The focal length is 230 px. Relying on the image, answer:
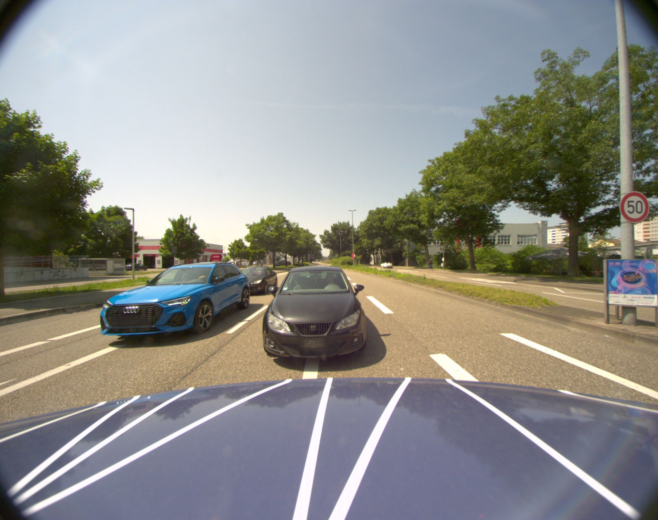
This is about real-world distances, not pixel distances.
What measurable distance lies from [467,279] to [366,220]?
153 ft

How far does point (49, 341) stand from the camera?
18.1ft

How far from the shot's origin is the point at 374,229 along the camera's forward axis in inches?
2366

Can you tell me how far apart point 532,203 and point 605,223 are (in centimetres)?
420

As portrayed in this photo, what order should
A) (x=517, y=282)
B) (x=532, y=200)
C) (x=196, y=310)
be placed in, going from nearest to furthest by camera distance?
(x=196, y=310)
(x=517, y=282)
(x=532, y=200)

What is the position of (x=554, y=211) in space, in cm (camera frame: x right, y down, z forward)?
(1683, -383, 1732)

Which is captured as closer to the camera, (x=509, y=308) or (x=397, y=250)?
(x=509, y=308)

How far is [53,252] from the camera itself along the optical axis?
10.8m

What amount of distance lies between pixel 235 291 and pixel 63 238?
1043 centimetres

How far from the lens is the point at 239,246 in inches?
2246

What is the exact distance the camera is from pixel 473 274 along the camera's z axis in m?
25.1

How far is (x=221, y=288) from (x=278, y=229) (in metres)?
37.7

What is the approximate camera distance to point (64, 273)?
19.6 meters

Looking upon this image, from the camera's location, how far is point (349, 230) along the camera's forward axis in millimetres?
79212

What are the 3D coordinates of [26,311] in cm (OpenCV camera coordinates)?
(-1071, 172, 813)

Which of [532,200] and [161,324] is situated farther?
[532,200]

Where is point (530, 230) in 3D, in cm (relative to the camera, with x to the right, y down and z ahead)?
(6066, -960, 7010)

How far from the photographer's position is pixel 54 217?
1136 cm

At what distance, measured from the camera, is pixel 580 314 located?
21.4 ft

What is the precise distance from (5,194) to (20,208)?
107 centimetres

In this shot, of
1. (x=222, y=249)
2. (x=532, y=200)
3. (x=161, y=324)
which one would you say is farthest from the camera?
(x=222, y=249)

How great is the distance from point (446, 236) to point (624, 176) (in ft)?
67.0

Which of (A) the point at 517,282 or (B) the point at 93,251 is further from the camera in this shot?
(B) the point at 93,251
